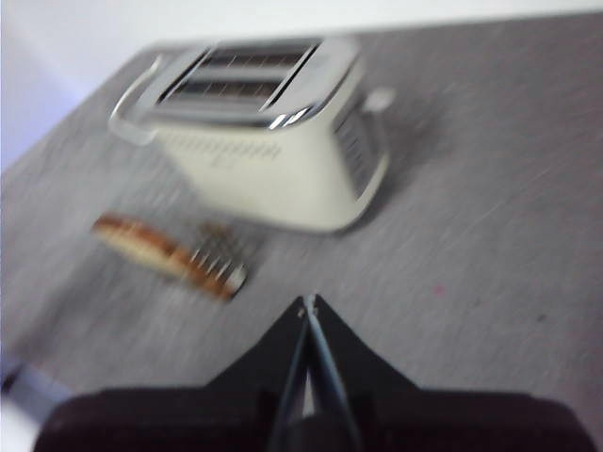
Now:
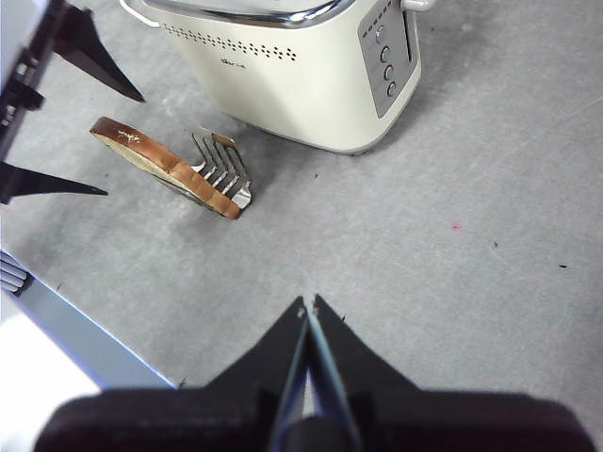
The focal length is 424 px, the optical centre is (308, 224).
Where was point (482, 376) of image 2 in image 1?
hidden
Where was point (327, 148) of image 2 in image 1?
[311, 230]
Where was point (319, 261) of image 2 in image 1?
hidden
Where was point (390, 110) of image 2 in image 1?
[364, 193]
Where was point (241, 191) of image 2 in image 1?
[233, 275]
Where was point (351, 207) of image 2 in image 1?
[339, 281]
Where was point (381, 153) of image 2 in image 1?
[360, 231]
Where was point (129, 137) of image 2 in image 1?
[131, 227]
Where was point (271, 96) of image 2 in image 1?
[259, 186]
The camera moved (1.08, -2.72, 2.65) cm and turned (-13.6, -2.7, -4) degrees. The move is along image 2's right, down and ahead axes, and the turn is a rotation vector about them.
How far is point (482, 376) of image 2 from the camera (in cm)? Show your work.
Match in image 1: hidden, so can't triangulate
Estimated depth ≈ 32.4 cm
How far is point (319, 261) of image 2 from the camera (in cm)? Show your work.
Match in image 1: hidden, so can't triangulate
Estimated depth ≈ 41.4 cm
